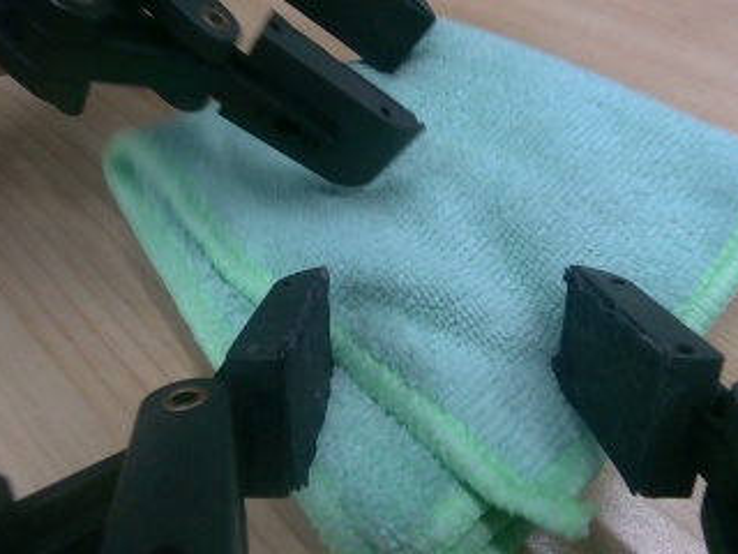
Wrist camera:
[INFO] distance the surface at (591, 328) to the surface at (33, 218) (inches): 6.4
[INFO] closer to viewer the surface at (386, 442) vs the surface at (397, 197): surface at (386, 442)
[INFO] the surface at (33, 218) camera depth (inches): 6.3
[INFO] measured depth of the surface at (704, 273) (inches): 3.6
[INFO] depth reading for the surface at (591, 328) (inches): 3.1
